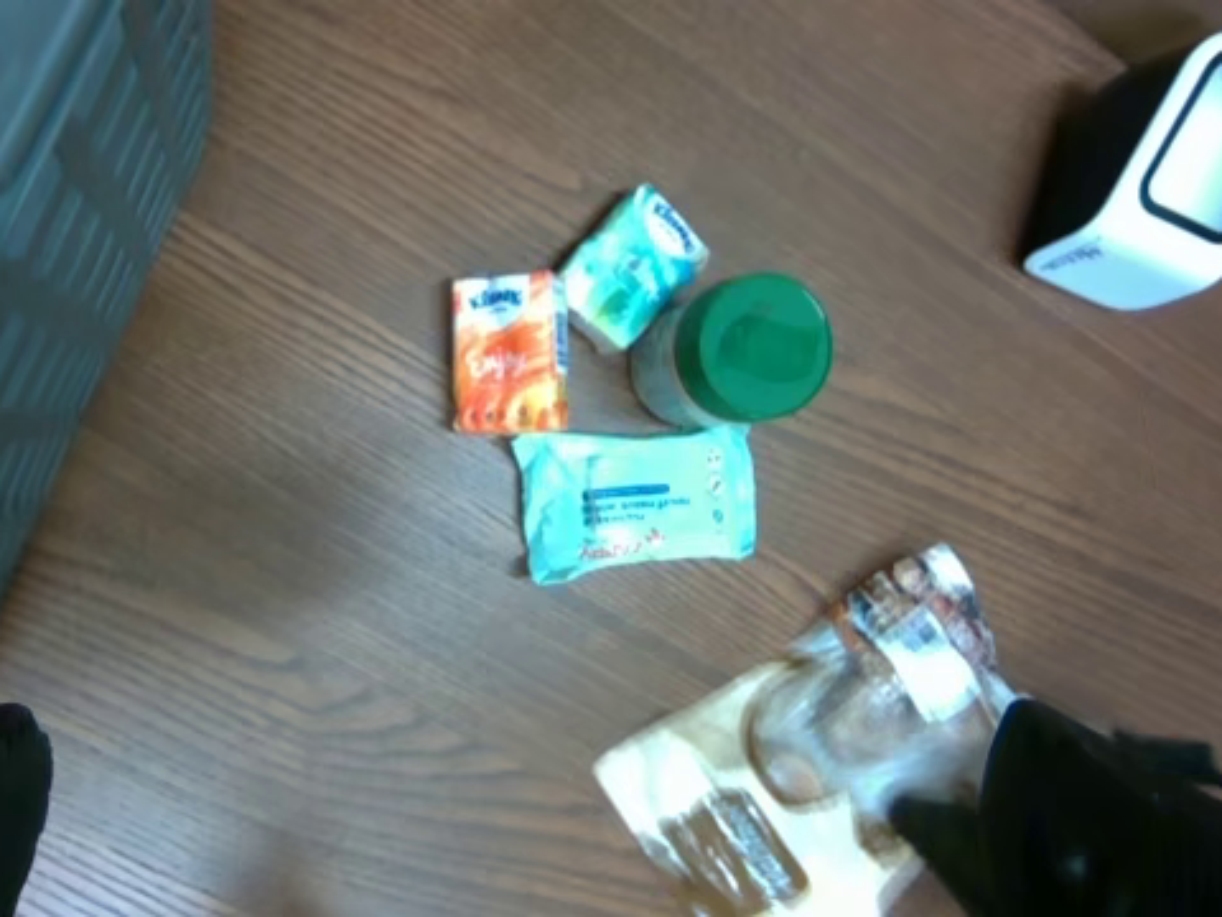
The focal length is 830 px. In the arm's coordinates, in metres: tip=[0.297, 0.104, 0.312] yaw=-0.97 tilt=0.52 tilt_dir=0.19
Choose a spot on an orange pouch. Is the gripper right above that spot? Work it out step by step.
Orange pouch: at (505, 306)
Going straight down, the gripper lands at: (341, 536)
Gap right in the image: about 0.075 m
Gap up in the image: about 0.113 m
Image right, in the arm's axes = (cos(yaw), sin(yaw)) = (cos(-0.97), sin(-0.97)) = (0.565, -0.825)
Image up, in the arm's axes = (-sin(yaw), cos(yaw)) = (0.825, 0.565)
Move = gap right * image right + gap up * image up = 0.075 * (0.565, -0.825) + 0.113 * (0.825, 0.565) = (0.136, 0.002) m
Goal = tip + move = (0.297, 0.104) + (0.136, 0.002) = (0.433, 0.106) m
Length of the move = sqrt(0.136^2 + 0.002^2) = 0.136 m
Lined up (within 0.02 m)? 0.136 >= 0.02, so no
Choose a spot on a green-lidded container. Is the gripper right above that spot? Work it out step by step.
Green-lidded container: at (731, 355)
Going straight down, the gripper lands at: (341, 536)
Gap right in the image: about 0.152 m
Gap up in the image: about 0.082 m
Image right, in the arm's axes = (cos(yaw), sin(yaw)) = (cos(-0.97), sin(-0.97)) = (0.565, -0.825)
Image up, in the arm's axes = (-sin(yaw), cos(yaw)) = (0.825, 0.565)
Move = gap right * image right + gap up * image up = 0.152 * (0.565, -0.825) + 0.082 * (0.825, 0.565) = (0.154, -0.079) m
Goal = tip + move = (0.297, 0.104) + (0.154, -0.079) = (0.451, 0.025) m
Length of the move = sqrt(0.154^2 + (-0.079)^2) = 0.173 m
Lined up (within 0.02 m)? 0.173 >= 0.02, so no
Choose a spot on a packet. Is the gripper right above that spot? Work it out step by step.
Packet: at (635, 497)
Going straight down, the gripper lands at: (341, 536)
Gap right in the image: about 0.147 m
Gap up in the image: about 0.020 m
Image right, in the arm's axes = (cos(yaw), sin(yaw)) = (cos(-0.97), sin(-0.97)) = (0.565, -0.825)
Image up, in the arm's axes = (-sin(yaw), cos(yaw)) = (0.825, 0.565)
Move = gap right * image right + gap up * image up = 0.147 * (0.565, -0.825) + 0.020 * (0.825, 0.565) = (0.100, -0.110) m
Goal = tip + move = (0.297, 0.104) + (0.100, -0.110) = (0.397, -0.006) m
Length of the move = sqrt(0.100^2 + (-0.110)^2) = 0.149 m
Lined up (within 0.02 m)? 0.149 >= 0.02, so no
